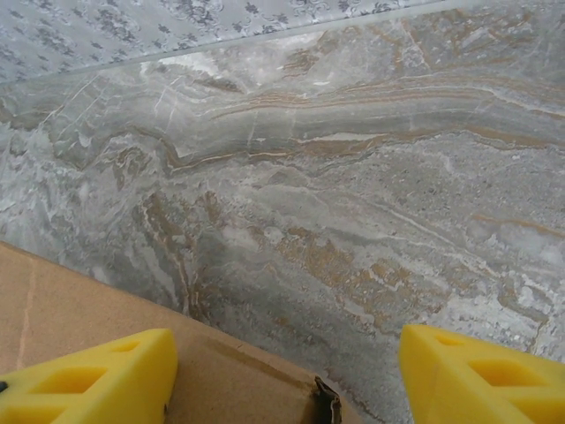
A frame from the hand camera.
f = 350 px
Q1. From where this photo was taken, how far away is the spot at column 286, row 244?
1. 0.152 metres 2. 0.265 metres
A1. 2. 0.265 metres

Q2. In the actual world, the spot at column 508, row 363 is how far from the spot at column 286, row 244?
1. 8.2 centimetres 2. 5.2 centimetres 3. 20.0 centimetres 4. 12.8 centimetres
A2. 3. 20.0 centimetres

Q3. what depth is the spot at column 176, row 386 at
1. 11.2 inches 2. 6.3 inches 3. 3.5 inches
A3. 3. 3.5 inches

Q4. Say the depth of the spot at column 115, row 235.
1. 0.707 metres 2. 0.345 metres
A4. 2. 0.345 metres

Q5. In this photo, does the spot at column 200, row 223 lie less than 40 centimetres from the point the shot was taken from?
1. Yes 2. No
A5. 1. Yes

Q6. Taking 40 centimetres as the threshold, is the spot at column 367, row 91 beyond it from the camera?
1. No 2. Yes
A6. 1. No

